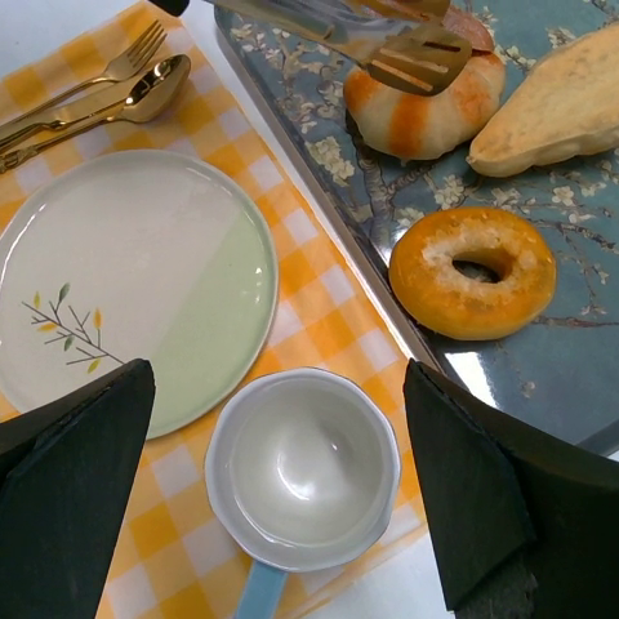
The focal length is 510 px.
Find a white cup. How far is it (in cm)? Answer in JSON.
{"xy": [303, 457], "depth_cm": 24.4}
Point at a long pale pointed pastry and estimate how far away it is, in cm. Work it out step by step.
Position in the image: (589, 97)
Endpoints: (568, 44), (606, 150)
Size in pixels = sqrt((606 - 568)^2 + (150 - 44)^2) = 113 px
Physical size: about 7.2 cm
Depth = focal length * physical size / size in pixels = 510 * 7.2 / 113 = 32.5 cm
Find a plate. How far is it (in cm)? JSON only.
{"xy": [137, 257], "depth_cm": 35.3}
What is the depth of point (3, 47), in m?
0.429
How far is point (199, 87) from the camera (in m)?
0.390
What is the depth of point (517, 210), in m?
0.340
